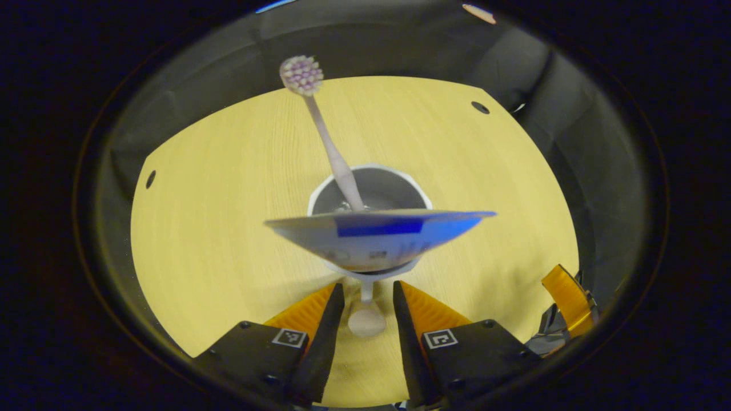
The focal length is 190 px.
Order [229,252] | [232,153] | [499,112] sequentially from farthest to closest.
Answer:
[499,112], [232,153], [229,252]

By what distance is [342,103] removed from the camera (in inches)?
13.48

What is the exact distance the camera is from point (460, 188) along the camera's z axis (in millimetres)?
280

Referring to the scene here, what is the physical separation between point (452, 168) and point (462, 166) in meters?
0.025

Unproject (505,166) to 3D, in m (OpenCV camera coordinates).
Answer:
(0.313, -0.103, 0.309)

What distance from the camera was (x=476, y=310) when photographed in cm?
20.5

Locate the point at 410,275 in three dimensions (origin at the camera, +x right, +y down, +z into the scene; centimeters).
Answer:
(5.8, 10.3, 21.8)

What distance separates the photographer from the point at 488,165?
0.304 m

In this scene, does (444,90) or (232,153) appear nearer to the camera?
(232,153)

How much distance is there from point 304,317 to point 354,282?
0.123 m

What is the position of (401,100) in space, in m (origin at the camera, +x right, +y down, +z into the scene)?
(0.084, -0.290, 0.358)

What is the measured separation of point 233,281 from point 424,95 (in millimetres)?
609

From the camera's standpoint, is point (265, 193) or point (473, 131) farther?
point (473, 131)

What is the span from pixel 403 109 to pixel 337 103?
14.8 centimetres

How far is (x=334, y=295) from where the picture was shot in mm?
122

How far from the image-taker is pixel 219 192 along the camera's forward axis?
25.2 cm

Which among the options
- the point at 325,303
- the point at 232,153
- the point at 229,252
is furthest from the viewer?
the point at 232,153

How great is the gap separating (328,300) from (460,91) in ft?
2.238

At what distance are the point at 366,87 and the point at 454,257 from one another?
474 mm

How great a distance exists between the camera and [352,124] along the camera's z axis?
1.042ft

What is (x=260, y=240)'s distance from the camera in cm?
22.5

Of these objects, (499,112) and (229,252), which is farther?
(499,112)

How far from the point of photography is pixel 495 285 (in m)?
0.220
